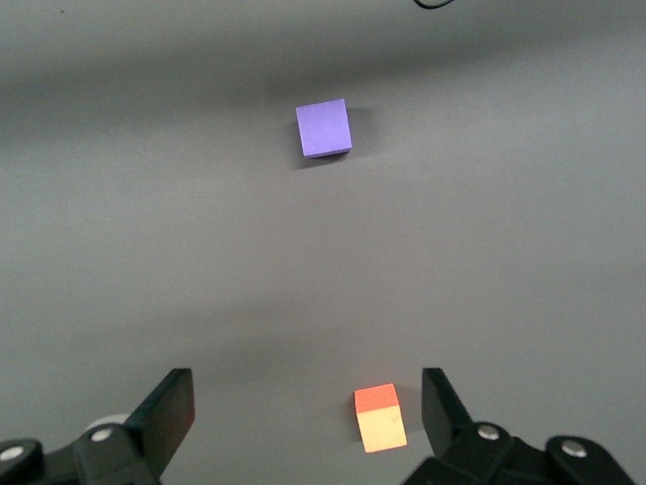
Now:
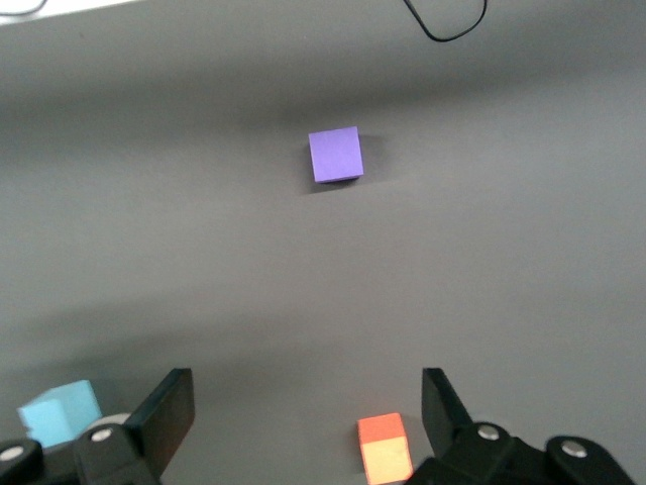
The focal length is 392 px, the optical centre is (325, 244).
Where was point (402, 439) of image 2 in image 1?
[396, 407]
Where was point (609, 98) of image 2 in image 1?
[602, 63]
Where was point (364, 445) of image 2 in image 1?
[360, 414]
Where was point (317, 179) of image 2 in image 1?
[306, 154]
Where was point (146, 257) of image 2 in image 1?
[140, 237]
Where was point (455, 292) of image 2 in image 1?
[447, 264]
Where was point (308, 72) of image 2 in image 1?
[294, 44]
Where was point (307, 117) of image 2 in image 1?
[295, 91]
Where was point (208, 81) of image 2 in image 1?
[193, 57]
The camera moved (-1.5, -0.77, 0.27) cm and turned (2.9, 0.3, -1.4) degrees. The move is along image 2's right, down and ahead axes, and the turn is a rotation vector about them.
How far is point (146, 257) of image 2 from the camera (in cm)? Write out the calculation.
Same point in image 1: (140, 237)
Lens distortion: small
With the camera's turn undone = (140, 237) rotated by (-2.9, -0.3, 1.4) degrees = (137, 252)
Shift in x = 137 - 146 = -9 px, too small to triangulate
Estimated depth: about 56.3 cm
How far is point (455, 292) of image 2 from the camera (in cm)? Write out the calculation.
Same point in image 1: (447, 264)
Lens distortion: small
With the camera's turn undone = (447, 264) rotated by (-2.9, -0.3, 1.4) degrees = (444, 287)
Shift in x = 444 - 455 = -11 px
Pixels from centre = 444 - 325 = 119 px
Depth = (focal length * move right - pixels from centre * move ahead) / shift = (392 * (-1.5) - 119 * 0.27) / (-11) = (-588 - 32.13) / (-11) = -620.13 / (-11) = 56.4 cm
